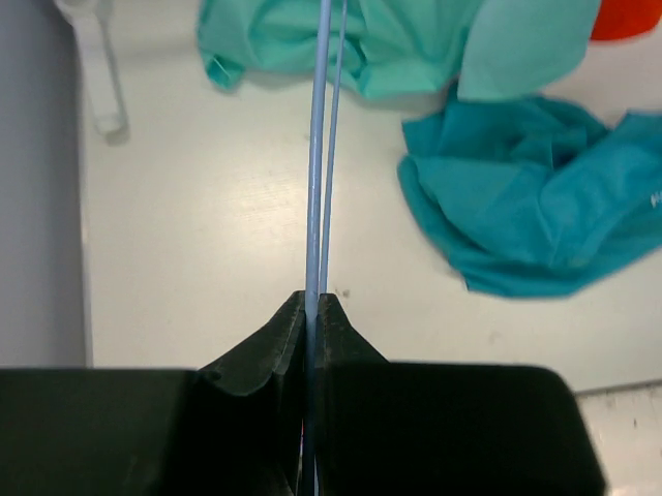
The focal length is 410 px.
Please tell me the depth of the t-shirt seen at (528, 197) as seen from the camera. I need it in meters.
0.37
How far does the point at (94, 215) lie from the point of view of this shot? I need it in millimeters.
472
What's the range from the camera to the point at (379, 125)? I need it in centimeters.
47
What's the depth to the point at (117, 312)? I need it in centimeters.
45
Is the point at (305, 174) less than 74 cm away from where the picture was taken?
yes
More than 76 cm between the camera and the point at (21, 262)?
no
